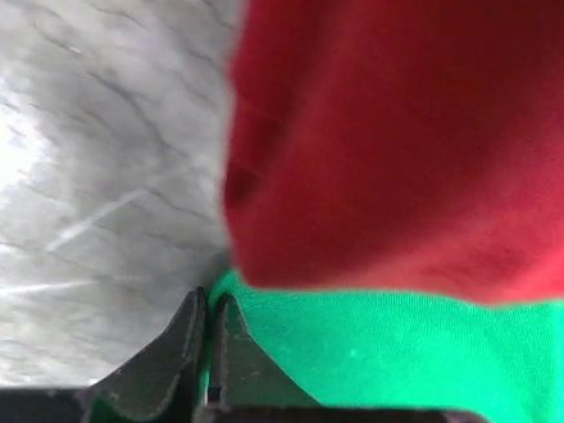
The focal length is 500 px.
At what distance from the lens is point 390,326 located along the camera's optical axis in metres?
0.179

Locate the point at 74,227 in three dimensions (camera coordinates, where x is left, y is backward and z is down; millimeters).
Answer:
(54, -127, 4)

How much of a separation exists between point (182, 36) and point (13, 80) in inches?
1.58

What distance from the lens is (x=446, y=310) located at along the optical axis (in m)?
0.184

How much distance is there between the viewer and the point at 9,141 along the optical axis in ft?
0.375

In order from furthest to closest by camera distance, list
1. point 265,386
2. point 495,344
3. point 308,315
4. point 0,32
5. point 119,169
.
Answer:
point 495,344 → point 308,315 → point 119,169 → point 0,32 → point 265,386

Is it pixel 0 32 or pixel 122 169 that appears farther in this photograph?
pixel 122 169

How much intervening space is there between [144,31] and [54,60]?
22 mm

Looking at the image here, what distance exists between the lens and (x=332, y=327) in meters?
0.171

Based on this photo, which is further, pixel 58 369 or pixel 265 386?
pixel 58 369

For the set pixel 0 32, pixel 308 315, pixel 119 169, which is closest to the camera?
pixel 0 32

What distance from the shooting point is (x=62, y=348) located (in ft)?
0.457

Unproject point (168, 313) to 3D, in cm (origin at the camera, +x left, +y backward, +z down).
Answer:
(3.4, -14.7, 3.1)

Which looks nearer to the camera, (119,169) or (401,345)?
(119,169)

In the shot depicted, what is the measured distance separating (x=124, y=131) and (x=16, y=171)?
0.028m

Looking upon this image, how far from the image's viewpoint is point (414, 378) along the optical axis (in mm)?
191

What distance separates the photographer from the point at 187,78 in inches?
4.88

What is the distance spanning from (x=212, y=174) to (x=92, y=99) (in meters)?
0.036

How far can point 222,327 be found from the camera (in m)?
0.113

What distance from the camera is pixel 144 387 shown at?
7.7 centimetres

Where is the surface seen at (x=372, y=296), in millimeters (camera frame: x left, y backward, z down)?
(-30, -171, 29)

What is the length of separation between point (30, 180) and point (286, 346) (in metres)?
0.096

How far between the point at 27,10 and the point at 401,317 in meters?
0.146
